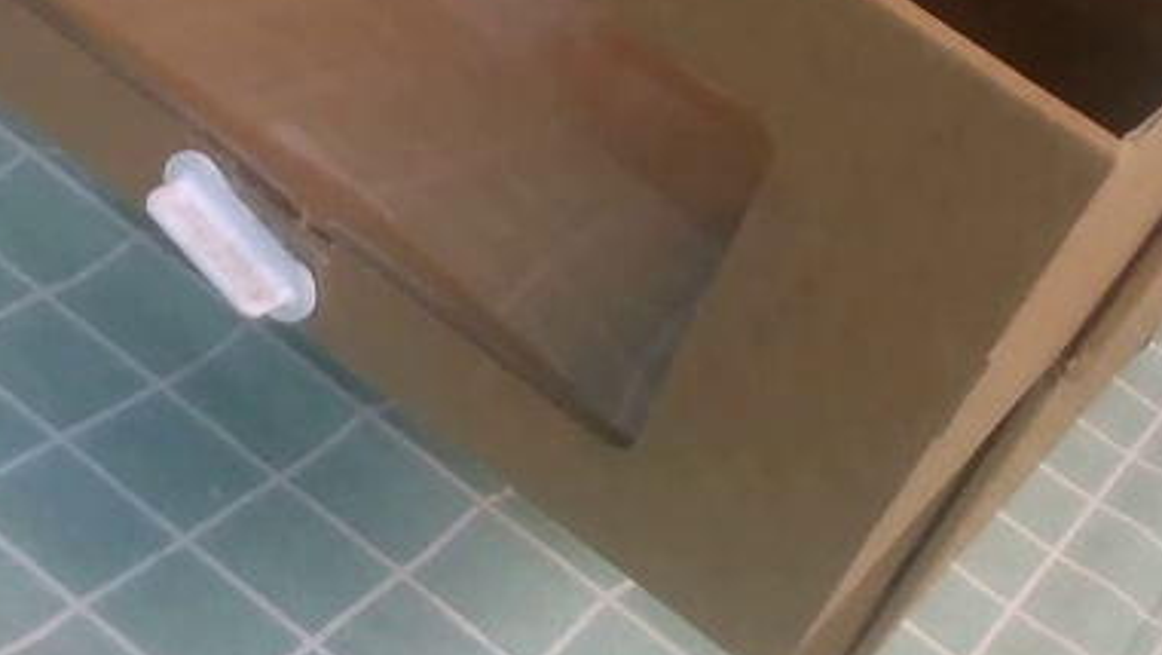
> I'm curious how long the handle at (x=230, y=243) is.
1.5 inches.
> the handle at (x=230, y=243), width
0.6 inches.
> Depth reading at the box at (x=891, y=185)?
11.0 inches.
> Tell me how far into the scene the handle at (x=230, y=243) sits, measured from the camera.
13.7 inches.
> For the log: distance between the handle at (x=230, y=243) and the box at (x=891, y=185)?
5.3 inches.
